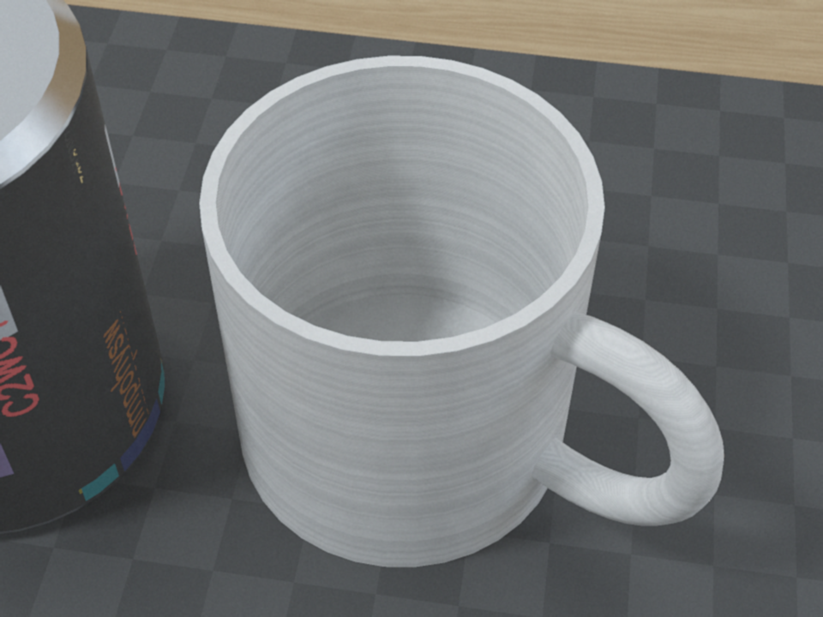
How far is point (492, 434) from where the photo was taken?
0.853 ft

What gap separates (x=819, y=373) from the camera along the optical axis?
12.93 inches

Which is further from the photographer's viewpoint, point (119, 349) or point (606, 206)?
point (606, 206)

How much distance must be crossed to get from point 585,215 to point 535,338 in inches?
1.20

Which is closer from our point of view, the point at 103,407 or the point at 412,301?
the point at 103,407

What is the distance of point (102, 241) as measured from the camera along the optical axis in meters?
0.257

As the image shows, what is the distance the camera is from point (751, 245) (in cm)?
35.4

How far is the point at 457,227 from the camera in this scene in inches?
12.34

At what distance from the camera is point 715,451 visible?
0.248m

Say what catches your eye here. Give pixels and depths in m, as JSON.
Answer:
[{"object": "mug", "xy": [417, 255], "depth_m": 0.325}]

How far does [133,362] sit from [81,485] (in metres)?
0.031

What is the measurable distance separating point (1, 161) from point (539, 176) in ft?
0.370

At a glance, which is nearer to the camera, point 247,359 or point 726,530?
point 247,359

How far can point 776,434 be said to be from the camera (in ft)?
1.041

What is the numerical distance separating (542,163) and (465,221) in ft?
0.123

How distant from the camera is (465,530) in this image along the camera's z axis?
0.943ft

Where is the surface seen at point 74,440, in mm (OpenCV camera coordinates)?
(-71, 28, 281)

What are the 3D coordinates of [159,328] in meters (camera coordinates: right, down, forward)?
(-0.064, 0.005, 0.335)
